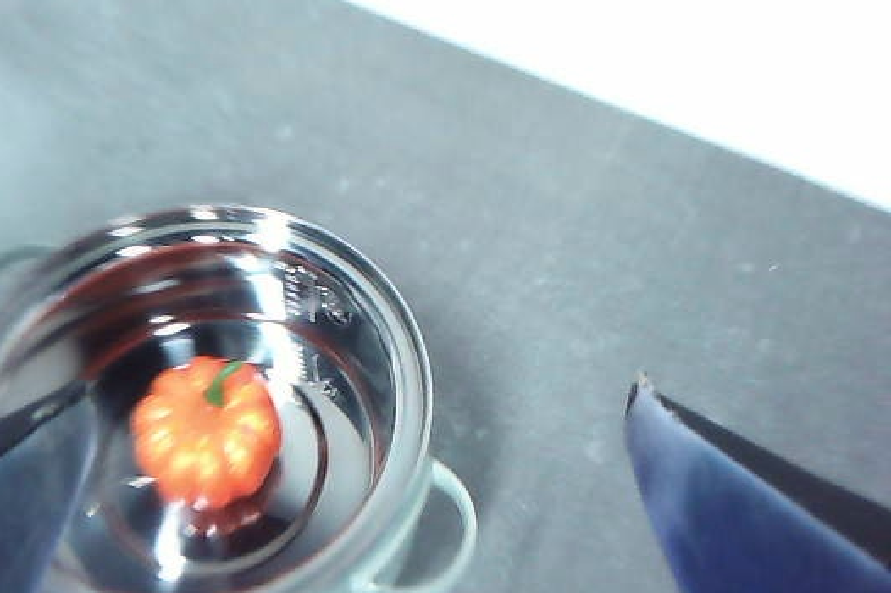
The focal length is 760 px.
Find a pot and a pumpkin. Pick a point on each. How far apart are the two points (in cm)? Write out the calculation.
Pot: pixel (366, 361), depth: about 43.9 cm
Pumpkin: pixel (205, 432), depth: about 39.9 cm
Offset in the image plane: about 9.0 cm
Depth offset = 43.9 - 39.9 = 4.0 cm
Straight-line distance = sqrt(offset in the image plane^2 + depth offset^2) = sqrt(9.0^2 + 4.0^2) = 9.8 cm
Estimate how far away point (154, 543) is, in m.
0.43
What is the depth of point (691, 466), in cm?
10.7
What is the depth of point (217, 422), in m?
0.40
